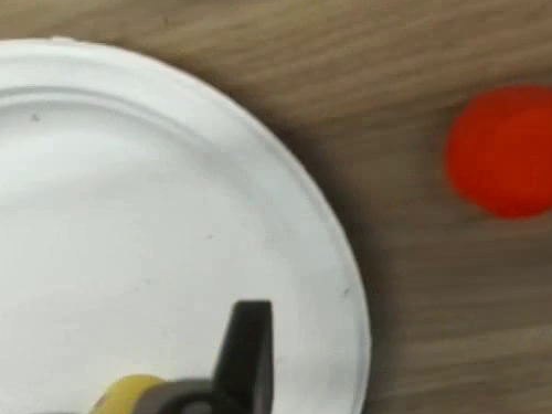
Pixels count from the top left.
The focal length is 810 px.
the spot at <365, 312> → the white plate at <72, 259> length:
0.117m.
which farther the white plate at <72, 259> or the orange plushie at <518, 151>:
The white plate.
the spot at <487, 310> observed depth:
0.303m.
